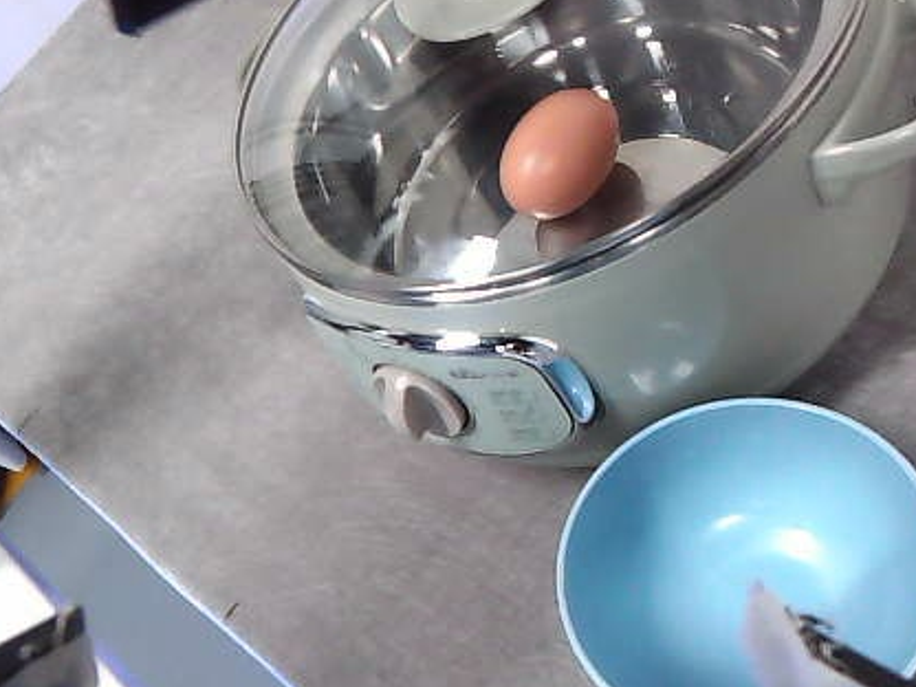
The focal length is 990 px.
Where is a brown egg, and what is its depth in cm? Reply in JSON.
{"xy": [560, 148], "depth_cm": 39.2}
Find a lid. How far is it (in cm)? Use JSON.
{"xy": [707, 25], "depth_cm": 41.5}
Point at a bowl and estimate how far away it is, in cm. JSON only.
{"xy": [732, 494], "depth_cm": 36.8}
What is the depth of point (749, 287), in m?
0.32
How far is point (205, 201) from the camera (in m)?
0.63
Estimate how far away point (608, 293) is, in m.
0.31
